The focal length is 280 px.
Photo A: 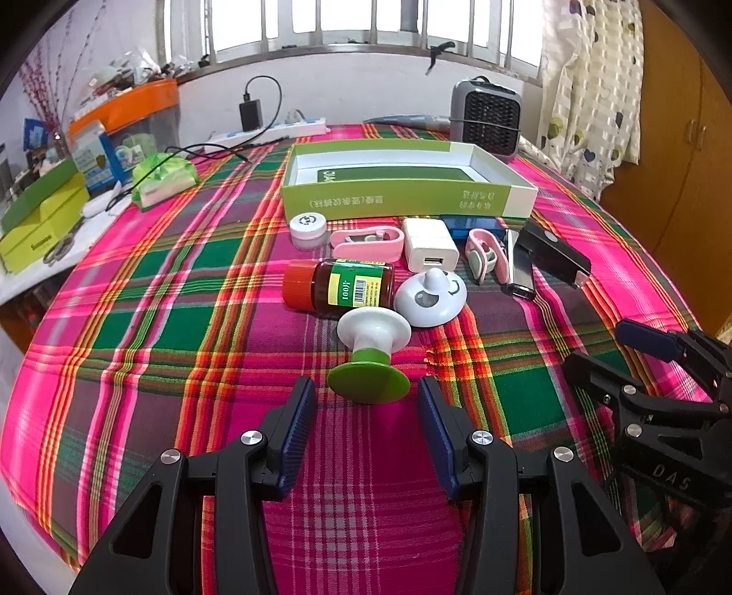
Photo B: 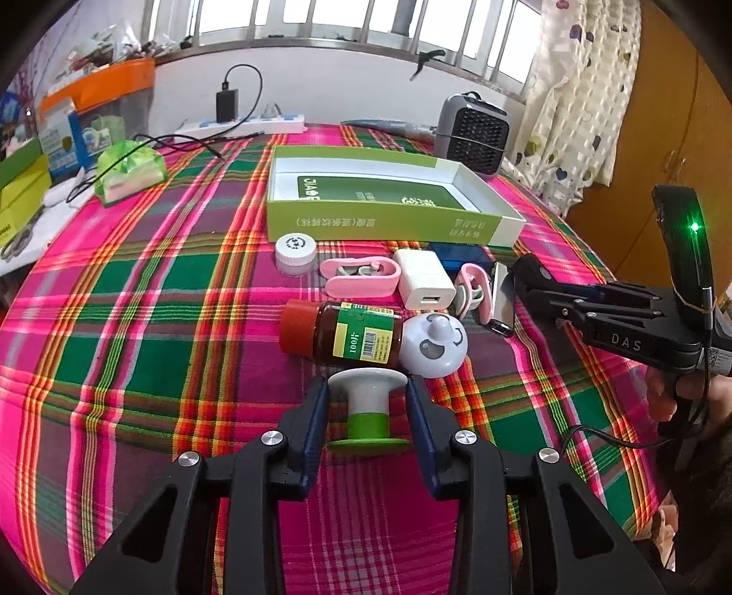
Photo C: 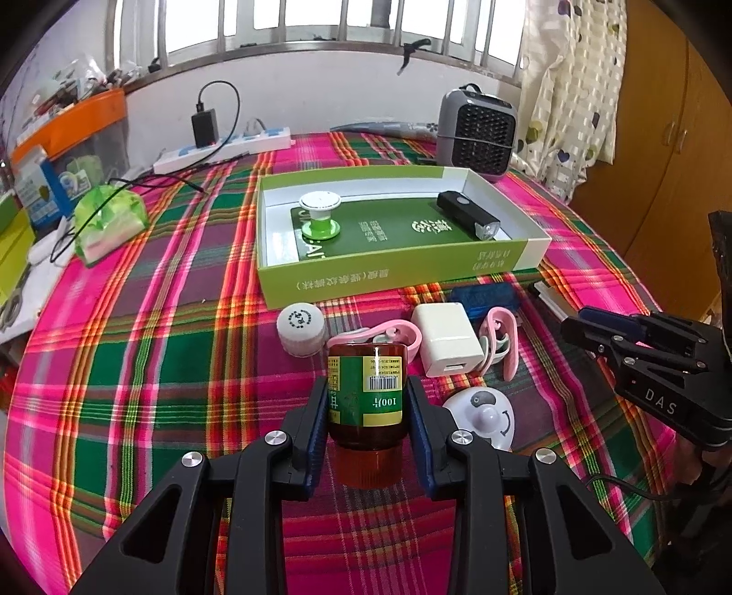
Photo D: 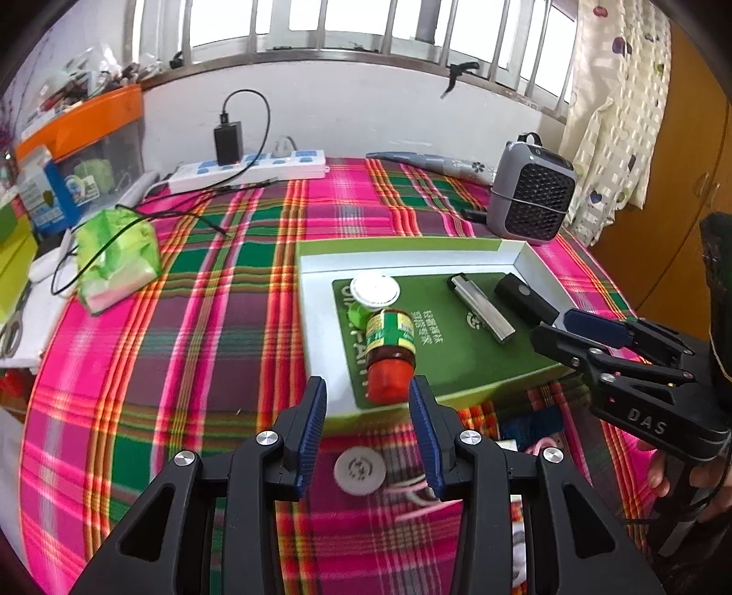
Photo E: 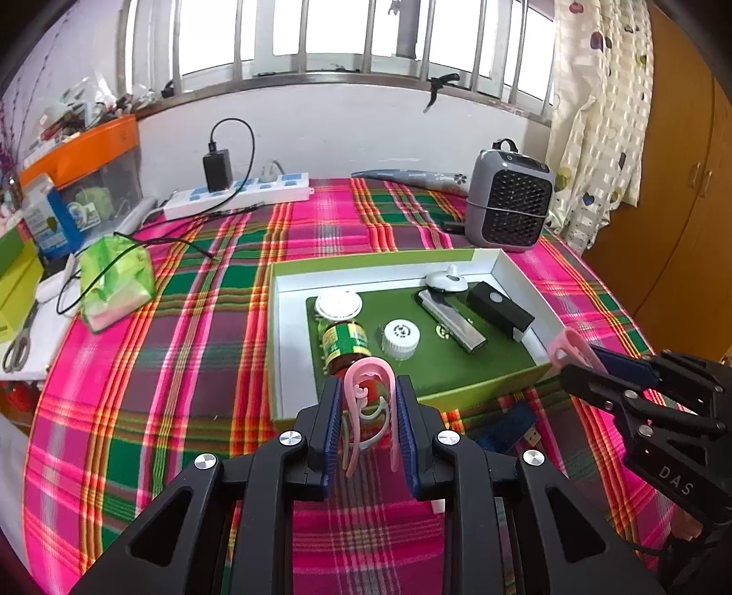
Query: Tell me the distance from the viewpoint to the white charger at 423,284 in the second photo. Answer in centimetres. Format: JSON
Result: {"result_cm": 16.7}
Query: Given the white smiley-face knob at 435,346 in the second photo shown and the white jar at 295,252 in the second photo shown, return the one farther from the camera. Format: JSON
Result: {"result": "white jar"}
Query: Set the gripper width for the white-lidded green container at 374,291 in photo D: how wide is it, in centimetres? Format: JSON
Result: {"result_cm": 4.1}
